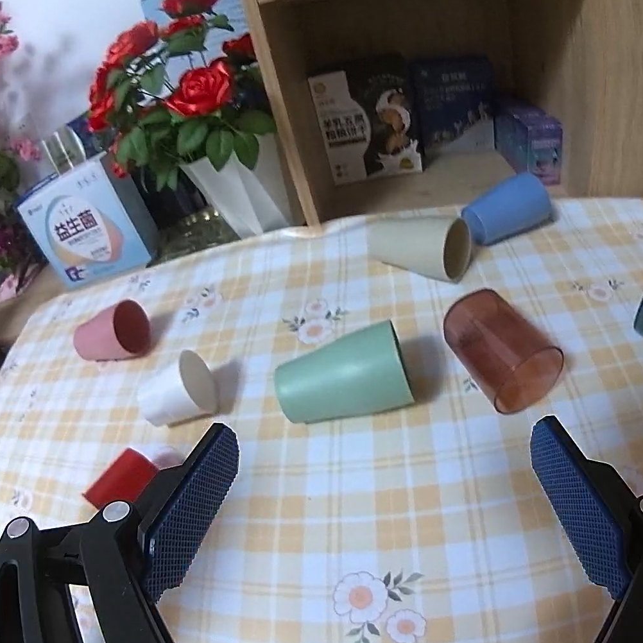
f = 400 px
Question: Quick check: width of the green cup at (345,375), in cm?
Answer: around 6.3 cm

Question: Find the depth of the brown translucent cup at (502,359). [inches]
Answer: around 11.2 in

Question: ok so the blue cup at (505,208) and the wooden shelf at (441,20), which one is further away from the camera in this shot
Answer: the wooden shelf

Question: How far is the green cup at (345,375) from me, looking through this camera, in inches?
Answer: around 11.8 in

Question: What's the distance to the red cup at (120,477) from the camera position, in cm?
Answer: around 26.2 cm

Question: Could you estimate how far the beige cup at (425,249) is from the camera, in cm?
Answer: around 41.3 cm

